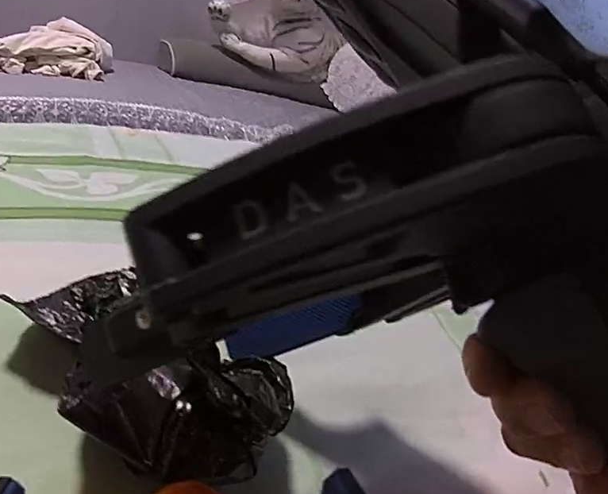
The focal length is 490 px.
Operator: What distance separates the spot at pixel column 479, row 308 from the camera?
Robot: about 365 mm
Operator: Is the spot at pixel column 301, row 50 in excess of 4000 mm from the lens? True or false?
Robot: false
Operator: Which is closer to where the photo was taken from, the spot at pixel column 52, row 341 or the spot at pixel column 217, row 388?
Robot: the spot at pixel column 217, row 388
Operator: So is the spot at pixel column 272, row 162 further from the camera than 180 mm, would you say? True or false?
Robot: false
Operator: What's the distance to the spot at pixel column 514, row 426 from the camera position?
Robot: about 124 mm
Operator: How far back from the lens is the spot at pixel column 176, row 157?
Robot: about 434 mm
